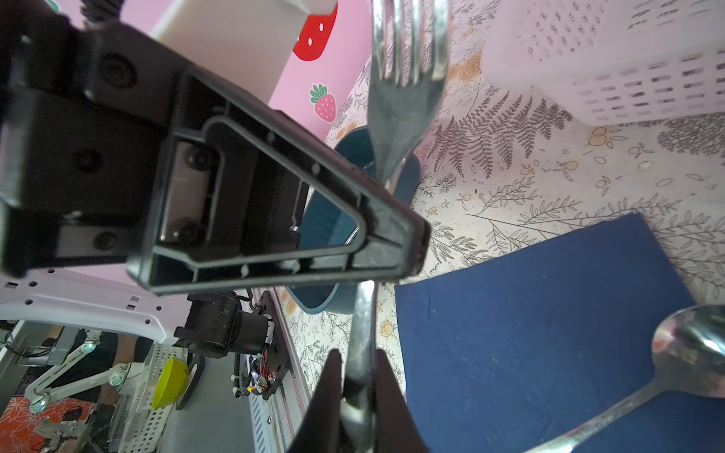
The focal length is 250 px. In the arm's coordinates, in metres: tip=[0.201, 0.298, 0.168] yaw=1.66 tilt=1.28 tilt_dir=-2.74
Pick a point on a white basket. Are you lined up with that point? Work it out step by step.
White basket: at (625, 60)
Where the gripper would land if lowered vertically: (512, 399)
Offset right in the image ≈ 0.127 m
Offset up in the image ≈ 0.101 m
Image right, in the arm's axes = (cos(yaw), sin(yaw)) = (cos(1.66), sin(1.66)) = (-0.089, 0.996)
Image up, in the arm's axes = (-sin(yaw), cos(yaw)) = (-0.996, -0.089)
Move = offset right * image right + offset up * image up = 0.127 * (-0.089, 0.996) + 0.101 * (-0.996, -0.089) = (-0.112, 0.118) m
Goal = tip + move = (0.201, 0.298) + (-0.112, 0.118) = (0.089, 0.416) m
Length of the move = sqrt((-0.112)^2 + 0.118^2) = 0.163 m
Lined up (within 0.02 m)? 0.163 >= 0.02, so no
